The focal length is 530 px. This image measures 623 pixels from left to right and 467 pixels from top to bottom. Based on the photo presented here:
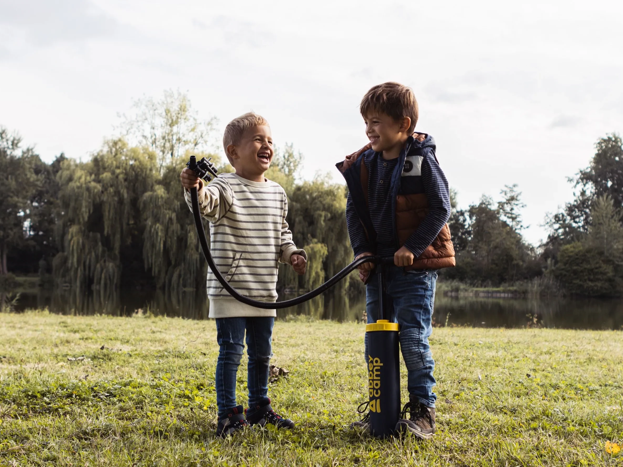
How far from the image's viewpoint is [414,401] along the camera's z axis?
8.42 ft

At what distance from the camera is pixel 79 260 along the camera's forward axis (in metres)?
18.5

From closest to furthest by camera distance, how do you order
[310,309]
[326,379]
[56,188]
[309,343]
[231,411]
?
[231,411], [326,379], [309,343], [310,309], [56,188]

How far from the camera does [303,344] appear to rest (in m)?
5.94

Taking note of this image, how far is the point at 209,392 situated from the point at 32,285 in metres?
27.3

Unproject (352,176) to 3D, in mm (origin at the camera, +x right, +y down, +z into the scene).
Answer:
(216, -303, 2812)

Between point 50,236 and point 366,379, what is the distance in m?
34.1

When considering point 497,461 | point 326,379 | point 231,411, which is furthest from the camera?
point 326,379

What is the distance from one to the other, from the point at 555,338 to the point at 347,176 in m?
5.89

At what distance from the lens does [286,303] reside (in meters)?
2.63

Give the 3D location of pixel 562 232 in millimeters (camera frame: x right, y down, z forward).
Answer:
(18912, -91, 39946)

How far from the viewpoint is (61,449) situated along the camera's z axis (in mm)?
2344

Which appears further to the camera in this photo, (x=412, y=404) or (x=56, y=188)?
(x=56, y=188)

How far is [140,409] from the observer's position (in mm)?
3003

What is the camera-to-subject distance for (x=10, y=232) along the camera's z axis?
109ft

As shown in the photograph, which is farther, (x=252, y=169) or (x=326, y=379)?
(x=326, y=379)

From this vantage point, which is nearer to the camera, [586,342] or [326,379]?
[326,379]

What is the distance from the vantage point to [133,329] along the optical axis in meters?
7.05

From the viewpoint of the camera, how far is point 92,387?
3343mm

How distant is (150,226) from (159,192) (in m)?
1.16

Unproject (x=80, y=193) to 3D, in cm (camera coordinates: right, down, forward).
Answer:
(-786, -138, 1829)

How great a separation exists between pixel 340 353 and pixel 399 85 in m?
3.19

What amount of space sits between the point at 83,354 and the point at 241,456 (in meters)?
3.04
